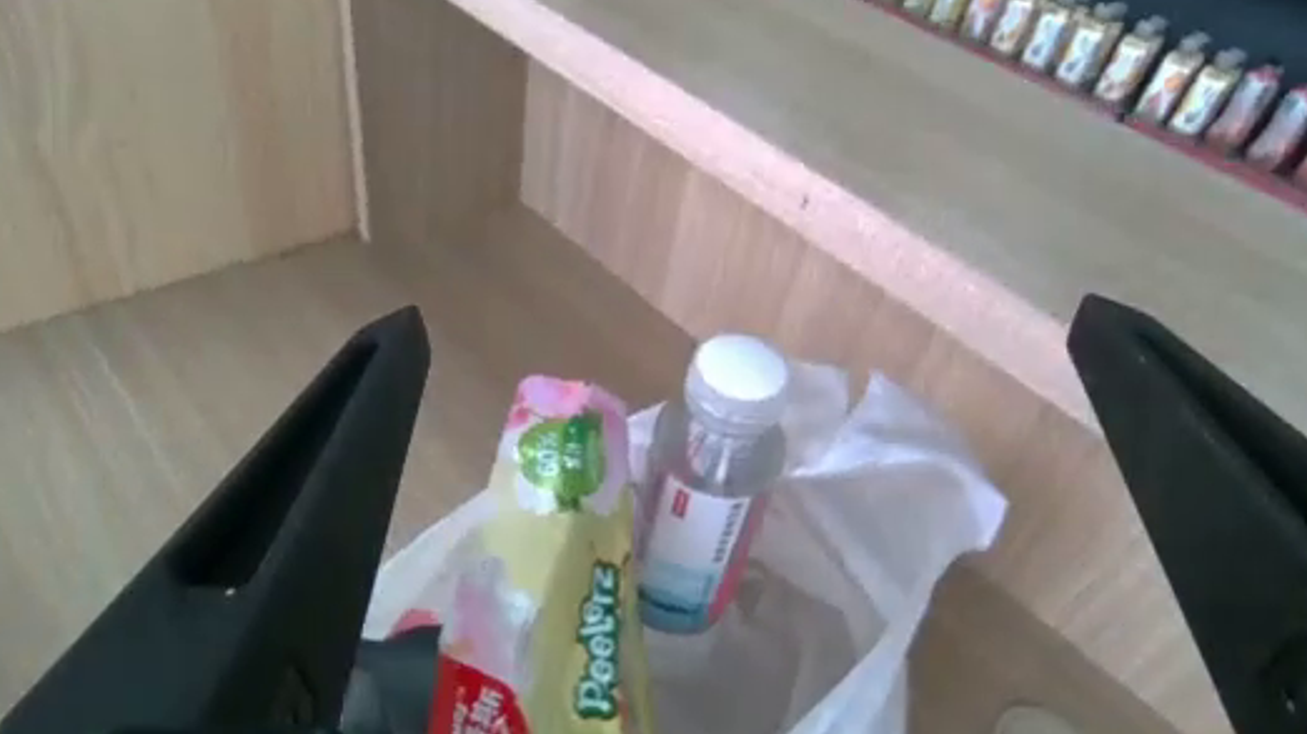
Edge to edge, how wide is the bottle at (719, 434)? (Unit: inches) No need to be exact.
approx. 2 inches

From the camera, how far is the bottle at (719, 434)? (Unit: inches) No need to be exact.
approx. 12 inches

